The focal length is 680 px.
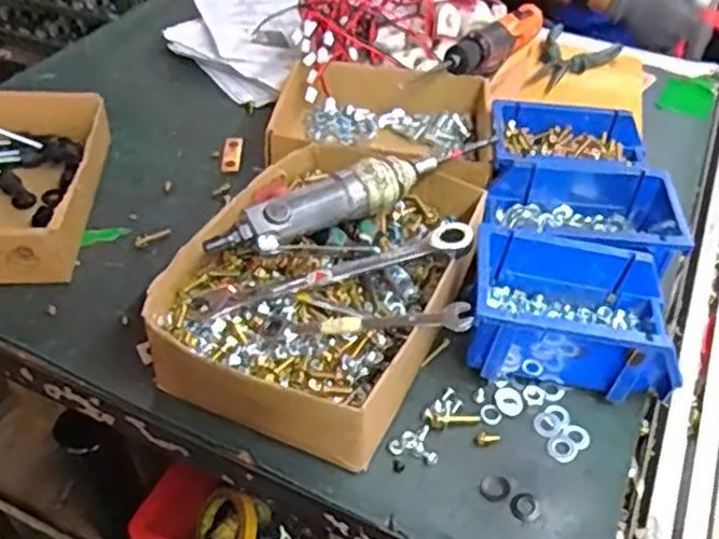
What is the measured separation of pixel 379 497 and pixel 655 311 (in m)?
0.266

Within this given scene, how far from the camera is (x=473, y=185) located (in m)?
0.618

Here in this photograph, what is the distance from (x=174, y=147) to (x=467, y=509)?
49.0cm

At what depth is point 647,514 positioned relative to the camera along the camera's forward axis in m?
0.461

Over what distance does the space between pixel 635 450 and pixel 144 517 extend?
0.487 m

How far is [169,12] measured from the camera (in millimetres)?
901

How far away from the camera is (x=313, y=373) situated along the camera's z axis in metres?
0.483

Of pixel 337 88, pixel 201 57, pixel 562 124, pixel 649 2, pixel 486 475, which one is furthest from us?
pixel 649 2

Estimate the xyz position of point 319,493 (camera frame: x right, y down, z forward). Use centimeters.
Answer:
(-2.6, 14.7, 44.2)

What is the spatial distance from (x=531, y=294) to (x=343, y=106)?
32.1 centimetres

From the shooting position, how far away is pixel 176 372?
1.593 feet

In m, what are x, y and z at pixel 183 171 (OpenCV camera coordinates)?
(-0.177, -0.097, 0.698)

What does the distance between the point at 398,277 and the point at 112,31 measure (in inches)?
23.23

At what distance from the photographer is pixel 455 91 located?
749 millimetres

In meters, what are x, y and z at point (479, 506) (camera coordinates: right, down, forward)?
(0.080, 0.158, 0.447)

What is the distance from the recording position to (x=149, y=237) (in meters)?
0.611

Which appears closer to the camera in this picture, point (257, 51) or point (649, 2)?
point (257, 51)

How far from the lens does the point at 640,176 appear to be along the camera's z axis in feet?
1.960

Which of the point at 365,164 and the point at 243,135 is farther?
the point at 243,135

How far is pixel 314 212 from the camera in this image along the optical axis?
0.523 m

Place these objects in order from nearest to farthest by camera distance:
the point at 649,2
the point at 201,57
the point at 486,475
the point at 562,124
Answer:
the point at 486,475 → the point at 562,124 → the point at 201,57 → the point at 649,2

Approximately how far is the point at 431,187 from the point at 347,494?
0.285 metres

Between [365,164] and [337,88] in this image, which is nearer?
[365,164]
